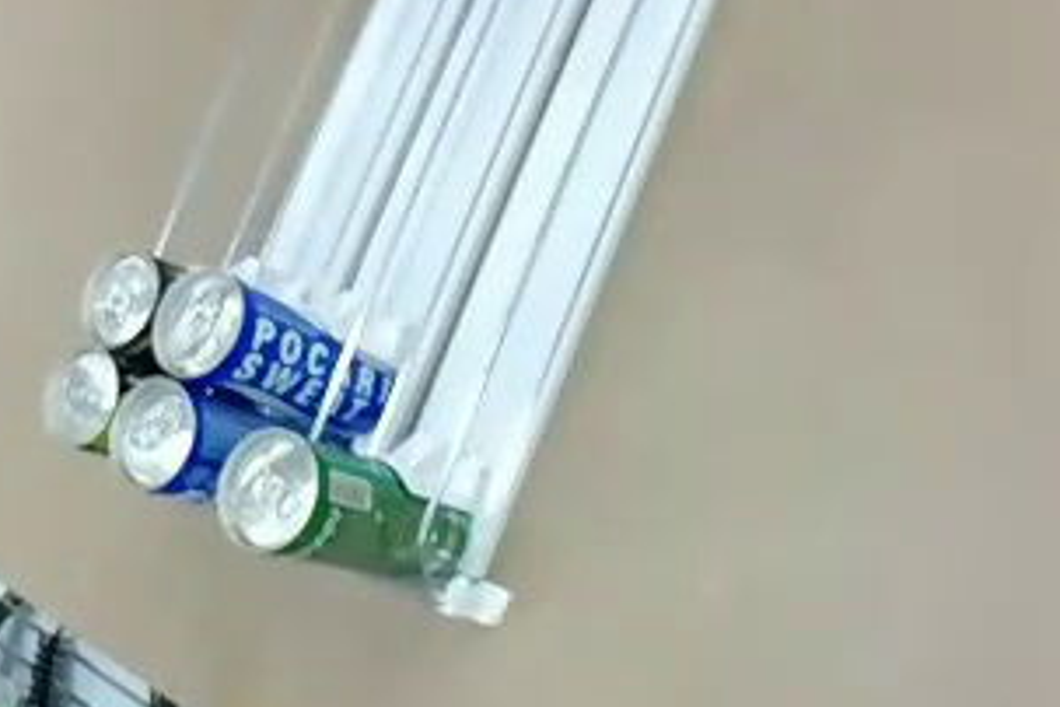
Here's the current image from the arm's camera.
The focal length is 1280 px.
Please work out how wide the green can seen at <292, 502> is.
around 4.6 cm
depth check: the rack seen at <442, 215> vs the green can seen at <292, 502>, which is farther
the rack
